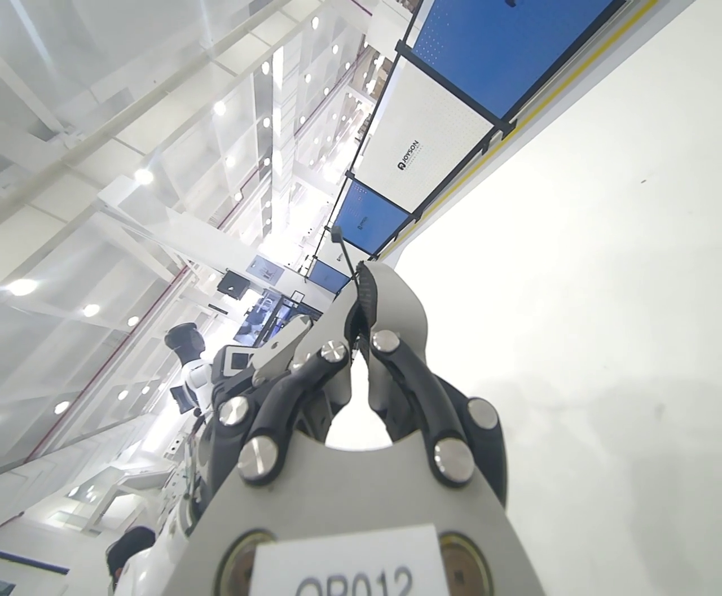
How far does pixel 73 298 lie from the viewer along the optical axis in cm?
425.4

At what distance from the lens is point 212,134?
5040 millimetres

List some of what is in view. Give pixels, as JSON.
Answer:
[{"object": "zip tie", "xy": [345, 248]}]

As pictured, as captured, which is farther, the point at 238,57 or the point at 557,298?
the point at 238,57

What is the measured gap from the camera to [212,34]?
4400 millimetres

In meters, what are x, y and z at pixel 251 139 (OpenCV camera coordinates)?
(-2.623, -3.328, 5.845)

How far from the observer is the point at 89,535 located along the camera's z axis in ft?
12.472

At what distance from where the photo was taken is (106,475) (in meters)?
4.876

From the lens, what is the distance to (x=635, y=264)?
0.597ft

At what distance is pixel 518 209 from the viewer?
0.342 meters

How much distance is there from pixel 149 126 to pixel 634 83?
19.047ft

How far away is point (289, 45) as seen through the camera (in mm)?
5241

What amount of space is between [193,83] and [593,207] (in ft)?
20.196

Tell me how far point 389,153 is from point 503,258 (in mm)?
2655

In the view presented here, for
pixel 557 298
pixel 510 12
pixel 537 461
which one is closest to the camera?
pixel 537 461

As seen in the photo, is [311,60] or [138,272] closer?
[138,272]

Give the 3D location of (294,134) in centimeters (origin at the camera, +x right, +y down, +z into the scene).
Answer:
(-178.7, -374.1, 637.1)

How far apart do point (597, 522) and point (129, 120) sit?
20.082 feet
